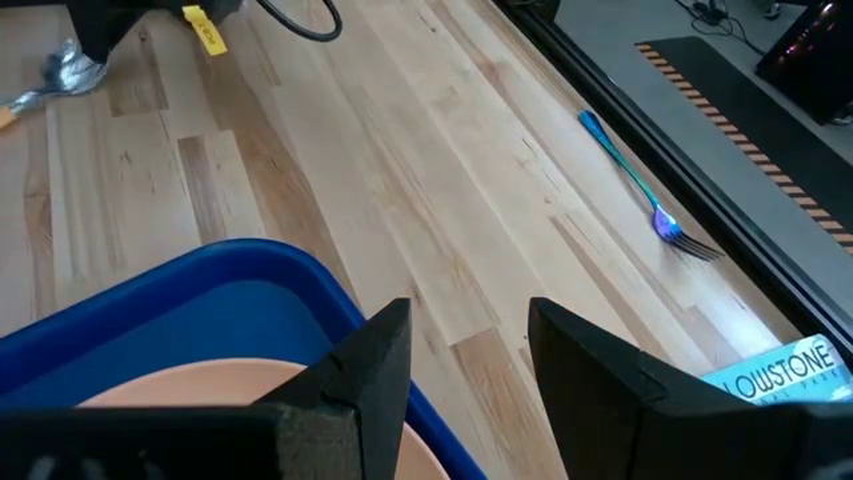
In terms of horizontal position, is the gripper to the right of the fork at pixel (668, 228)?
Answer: no
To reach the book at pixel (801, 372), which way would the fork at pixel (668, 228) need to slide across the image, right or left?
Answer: right
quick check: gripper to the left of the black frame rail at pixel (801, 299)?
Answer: yes
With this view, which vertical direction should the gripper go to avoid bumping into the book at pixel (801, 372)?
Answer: up
